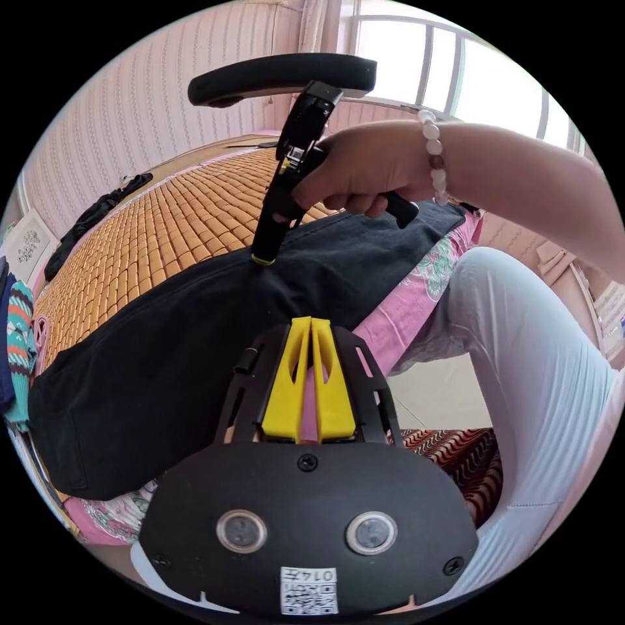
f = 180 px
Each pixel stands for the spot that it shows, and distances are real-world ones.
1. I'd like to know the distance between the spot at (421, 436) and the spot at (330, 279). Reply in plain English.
They're about 578 mm apart.
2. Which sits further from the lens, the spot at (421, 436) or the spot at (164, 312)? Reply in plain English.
My answer is the spot at (421, 436).
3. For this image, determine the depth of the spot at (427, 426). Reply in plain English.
That's 677 mm.
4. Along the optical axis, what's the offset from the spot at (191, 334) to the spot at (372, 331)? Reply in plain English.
The spot at (372, 331) is farther by 53 mm.
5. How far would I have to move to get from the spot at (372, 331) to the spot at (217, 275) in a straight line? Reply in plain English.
216 mm
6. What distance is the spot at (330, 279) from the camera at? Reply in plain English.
Depth: 230 mm.
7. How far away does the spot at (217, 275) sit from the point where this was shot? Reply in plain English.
Around 217 mm.
